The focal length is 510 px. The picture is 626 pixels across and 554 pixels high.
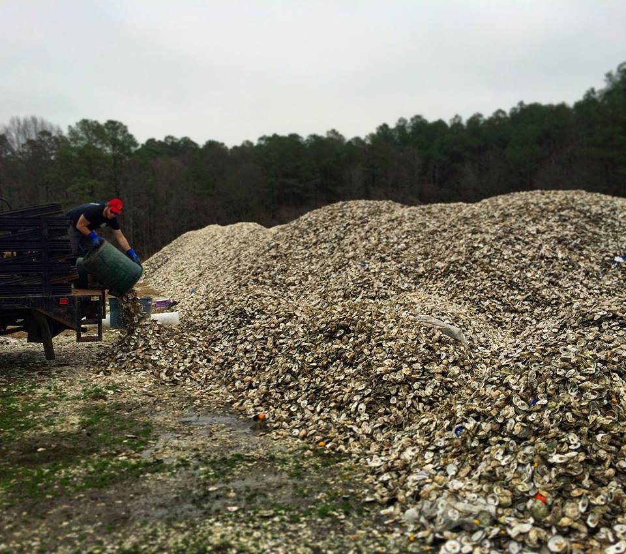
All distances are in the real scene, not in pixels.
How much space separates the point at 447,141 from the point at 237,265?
165ft

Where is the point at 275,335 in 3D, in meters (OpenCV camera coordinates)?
(-0.69, 1.07, 9.38)

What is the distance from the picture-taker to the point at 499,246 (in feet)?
47.2

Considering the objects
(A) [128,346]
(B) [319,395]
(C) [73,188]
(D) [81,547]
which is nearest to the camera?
(D) [81,547]

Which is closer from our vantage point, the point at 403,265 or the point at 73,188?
the point at 403,265

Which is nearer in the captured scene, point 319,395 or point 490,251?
point 319,395

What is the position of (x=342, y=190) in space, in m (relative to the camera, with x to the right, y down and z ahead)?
(3.30, -9.86, 58.34)

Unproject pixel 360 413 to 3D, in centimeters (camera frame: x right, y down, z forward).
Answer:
(63, 182, 685)

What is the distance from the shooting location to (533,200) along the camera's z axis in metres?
17.2

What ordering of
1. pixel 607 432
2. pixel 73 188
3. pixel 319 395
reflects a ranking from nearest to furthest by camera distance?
pixel 607 432, pixel 319 395, pixel 73 188

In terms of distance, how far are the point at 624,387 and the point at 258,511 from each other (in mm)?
4132

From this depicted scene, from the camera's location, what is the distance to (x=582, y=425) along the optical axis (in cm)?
522

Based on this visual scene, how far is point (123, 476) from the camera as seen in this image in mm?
5438

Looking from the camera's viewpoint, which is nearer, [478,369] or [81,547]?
[81,547]

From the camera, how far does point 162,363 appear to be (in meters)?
9.25

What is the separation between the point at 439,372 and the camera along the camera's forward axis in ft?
23.8

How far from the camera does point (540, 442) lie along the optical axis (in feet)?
16.9

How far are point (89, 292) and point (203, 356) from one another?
236cm

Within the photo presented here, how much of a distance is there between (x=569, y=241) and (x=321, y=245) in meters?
7.40

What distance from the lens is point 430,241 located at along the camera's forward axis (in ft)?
51.4

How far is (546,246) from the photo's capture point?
14.2 meters

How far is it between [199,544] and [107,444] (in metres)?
2.53

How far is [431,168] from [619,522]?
6154 cm
